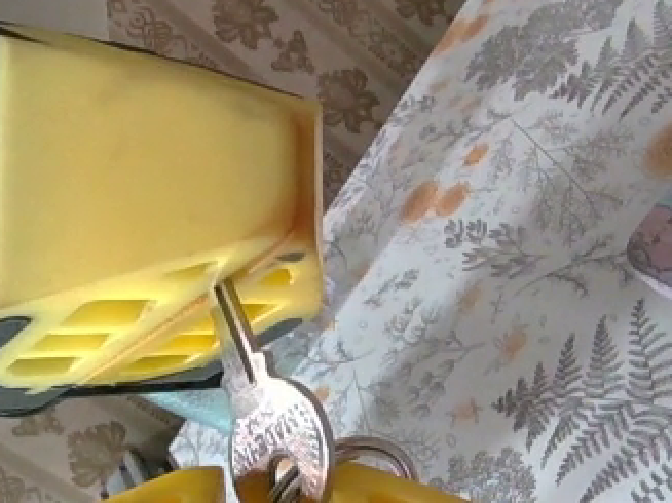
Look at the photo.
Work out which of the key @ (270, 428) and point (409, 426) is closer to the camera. the key @ (270, 428)
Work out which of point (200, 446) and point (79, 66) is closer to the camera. point (79, 66)
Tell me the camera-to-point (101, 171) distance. 8.8 cm
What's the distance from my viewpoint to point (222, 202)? 8.7 cm
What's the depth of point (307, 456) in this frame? 8.9 cm
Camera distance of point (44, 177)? 8.8 cm
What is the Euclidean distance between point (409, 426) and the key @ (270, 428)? 37.6 cm
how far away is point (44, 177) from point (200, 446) 58.8 cm
